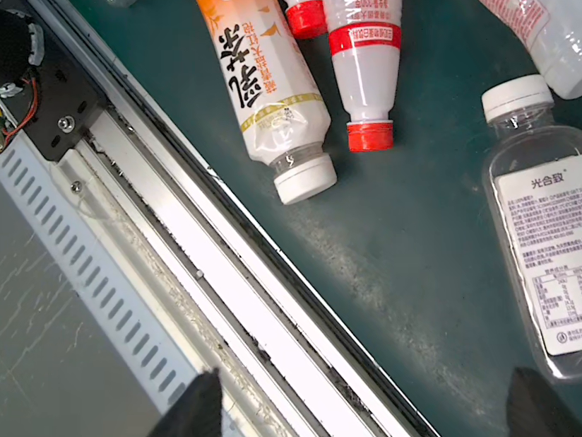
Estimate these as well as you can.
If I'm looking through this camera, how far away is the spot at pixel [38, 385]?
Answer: Roughly 44.2 centimeters from the viewpoint.
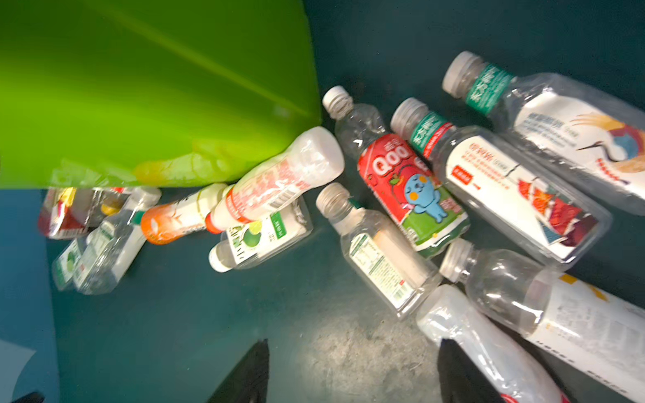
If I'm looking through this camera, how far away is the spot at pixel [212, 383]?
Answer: Roughly 47.8 centimeters from the viewpoint.
